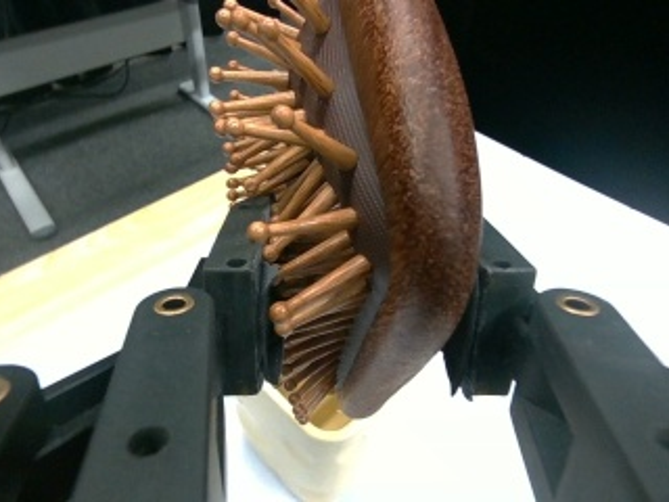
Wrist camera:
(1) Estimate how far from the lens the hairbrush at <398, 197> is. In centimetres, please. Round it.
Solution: 7 centimetres
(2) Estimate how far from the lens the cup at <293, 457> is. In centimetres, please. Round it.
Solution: 23 centimetres
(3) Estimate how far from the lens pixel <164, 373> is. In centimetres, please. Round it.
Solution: 6 centimetres
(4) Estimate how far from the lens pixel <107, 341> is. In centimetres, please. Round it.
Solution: 33 centimetres
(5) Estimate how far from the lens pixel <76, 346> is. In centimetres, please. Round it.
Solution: 33 centimetres
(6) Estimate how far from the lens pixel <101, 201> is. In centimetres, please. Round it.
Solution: 134 centimetres
